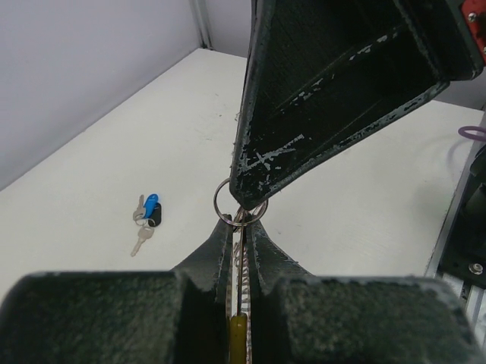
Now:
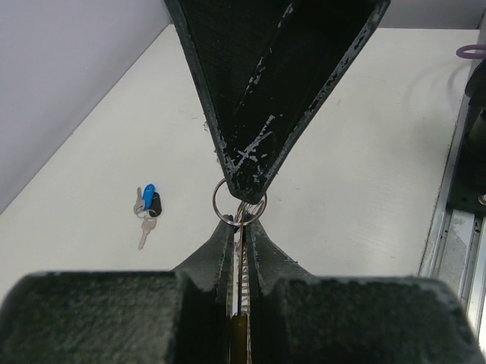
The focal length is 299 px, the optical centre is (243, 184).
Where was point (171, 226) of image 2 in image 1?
[168, 239]
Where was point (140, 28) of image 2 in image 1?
[171, 46]
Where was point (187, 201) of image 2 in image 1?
[188, 217]
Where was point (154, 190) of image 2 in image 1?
[157, 200]
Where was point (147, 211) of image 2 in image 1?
[146, 219]
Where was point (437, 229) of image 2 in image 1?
hidden
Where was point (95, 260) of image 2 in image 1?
[83, 259]
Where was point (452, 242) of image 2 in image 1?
hidden
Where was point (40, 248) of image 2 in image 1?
[29, 236]
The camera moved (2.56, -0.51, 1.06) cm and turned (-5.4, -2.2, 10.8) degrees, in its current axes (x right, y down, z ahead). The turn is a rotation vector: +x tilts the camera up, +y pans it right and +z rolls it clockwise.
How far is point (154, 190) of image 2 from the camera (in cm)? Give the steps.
Match in image 1: (157, 200)
Lens distortion: small
Without the rotation = (157, 200) rotated by (5.4, 2.2, -10.8) degrees = (171, 187)
Parallax in x = 171 - 154 = 17 px
Pixels from centre = 171 - 243 = -72 px
Depth = (focal length · move right - pixels from centre · move ahead) / parallax = (299 · 2.56 - (-72) · 1.06) / 17 = (765.44 - (-76.32)) / 17 = 841.76 / 17 = 49.5 cm
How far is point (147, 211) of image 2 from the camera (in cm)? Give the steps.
Match in image 1: (146, 219)
Lens distortion: small
Without the rotation = (146, 219) rotated by (5.4, 2.2, -10.8) degrees = (165, 207)
Parallax in x = 165 - 147 = 18 px
Pixels from centre = 165 - 243 = -78 px
Depth = (focal length · move right - pixels from centre · move ahead) / parallax = (299 · 2.56 - (-78) · 1.06) / 18 = (765.44 - (-82.68)) / 18 = 848.12 / 18 = 47.1 cm
